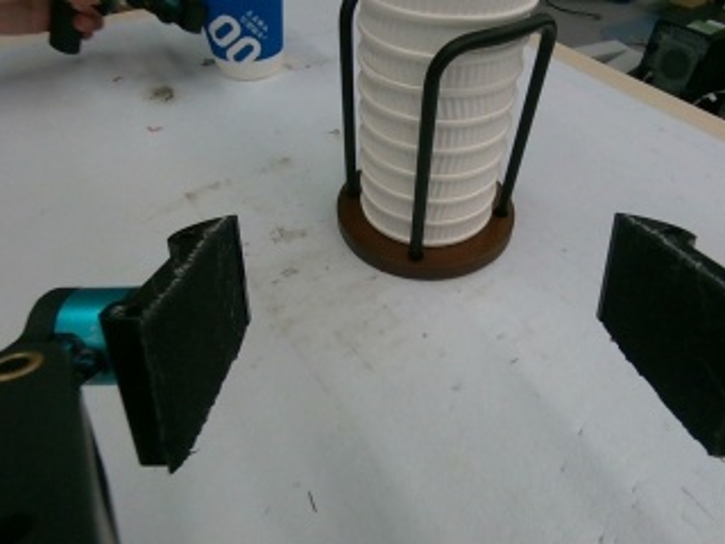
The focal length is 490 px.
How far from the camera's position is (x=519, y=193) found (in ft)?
1.05

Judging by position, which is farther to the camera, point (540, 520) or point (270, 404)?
point (270, 404)

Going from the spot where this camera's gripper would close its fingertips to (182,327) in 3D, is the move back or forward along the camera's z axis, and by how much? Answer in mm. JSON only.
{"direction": "back", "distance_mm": 31}

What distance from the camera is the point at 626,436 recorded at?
8.14 inches

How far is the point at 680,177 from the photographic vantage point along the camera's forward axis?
0.33 m

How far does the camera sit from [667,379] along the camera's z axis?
8.6cm

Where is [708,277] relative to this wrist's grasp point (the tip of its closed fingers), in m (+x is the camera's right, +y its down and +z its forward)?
(0.041, -0.005, -0.037)

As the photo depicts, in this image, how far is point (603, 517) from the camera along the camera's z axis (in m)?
0.18

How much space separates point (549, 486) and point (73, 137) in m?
0.39

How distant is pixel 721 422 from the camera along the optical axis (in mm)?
73

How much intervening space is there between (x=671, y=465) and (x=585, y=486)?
0.04 meters

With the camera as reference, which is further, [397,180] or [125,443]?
[397,180]

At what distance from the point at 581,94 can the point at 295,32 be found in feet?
0.94

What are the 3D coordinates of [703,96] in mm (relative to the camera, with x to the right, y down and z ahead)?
(977, -504, 1355)

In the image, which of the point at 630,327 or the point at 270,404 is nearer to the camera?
the point at 630,327

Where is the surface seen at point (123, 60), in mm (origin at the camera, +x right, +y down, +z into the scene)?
(-219, -195, 460)

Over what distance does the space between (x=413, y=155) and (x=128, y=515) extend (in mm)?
189

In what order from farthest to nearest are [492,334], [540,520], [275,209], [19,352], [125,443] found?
[275,209], [492,334], [125,443], [540,520], [19,352]

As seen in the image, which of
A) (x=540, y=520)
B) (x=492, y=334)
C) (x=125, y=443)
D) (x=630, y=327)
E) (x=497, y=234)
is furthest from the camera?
(x=497, y=234)

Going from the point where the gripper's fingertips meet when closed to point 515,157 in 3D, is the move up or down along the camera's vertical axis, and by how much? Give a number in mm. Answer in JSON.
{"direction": "up", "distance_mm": 68}

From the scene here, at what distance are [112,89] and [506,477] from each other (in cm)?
42.4

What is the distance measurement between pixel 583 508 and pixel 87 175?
34.8 cm

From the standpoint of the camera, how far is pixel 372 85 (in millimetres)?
224

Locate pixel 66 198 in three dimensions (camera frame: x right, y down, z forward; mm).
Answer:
(-189, -47, 322)

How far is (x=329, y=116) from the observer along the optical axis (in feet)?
1.27

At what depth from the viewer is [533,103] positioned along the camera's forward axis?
23.5 cm

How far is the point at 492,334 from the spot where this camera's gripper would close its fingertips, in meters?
0.14
